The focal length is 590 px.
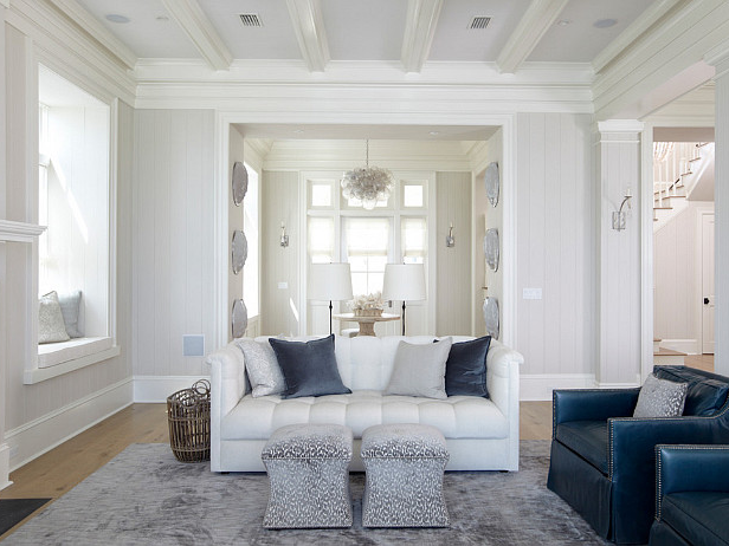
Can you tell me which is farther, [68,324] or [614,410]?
[68,324]

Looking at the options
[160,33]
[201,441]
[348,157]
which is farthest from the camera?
[348,157]

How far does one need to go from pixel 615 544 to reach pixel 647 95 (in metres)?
3.59

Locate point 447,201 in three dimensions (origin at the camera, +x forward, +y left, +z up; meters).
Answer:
(8.70, -1.24, 1.06)

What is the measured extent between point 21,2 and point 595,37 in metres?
4.34

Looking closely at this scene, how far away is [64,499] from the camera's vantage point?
3.25 m

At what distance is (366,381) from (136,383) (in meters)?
2.70

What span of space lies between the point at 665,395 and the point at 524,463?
125cm

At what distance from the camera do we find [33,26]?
399cm

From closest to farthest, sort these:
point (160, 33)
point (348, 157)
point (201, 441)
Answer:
point (201, 441) < point (160, 33) < point (348, 157)

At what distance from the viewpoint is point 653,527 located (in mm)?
2333

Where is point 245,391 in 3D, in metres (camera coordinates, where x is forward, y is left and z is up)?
(3.98, 0.80, -0.80)

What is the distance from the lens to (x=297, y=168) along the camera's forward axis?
8.70 metres

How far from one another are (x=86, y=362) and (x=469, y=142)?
5831 mm

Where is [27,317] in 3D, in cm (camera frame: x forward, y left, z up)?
(393, 224, -29)

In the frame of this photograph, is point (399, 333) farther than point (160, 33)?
Yes

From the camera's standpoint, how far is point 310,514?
286cm

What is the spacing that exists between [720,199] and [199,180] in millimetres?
4373

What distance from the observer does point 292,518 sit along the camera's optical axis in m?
2.86

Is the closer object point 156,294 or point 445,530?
point 445,530

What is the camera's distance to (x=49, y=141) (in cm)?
506

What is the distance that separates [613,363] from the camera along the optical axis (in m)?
5.64

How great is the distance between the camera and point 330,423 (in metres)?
3.48
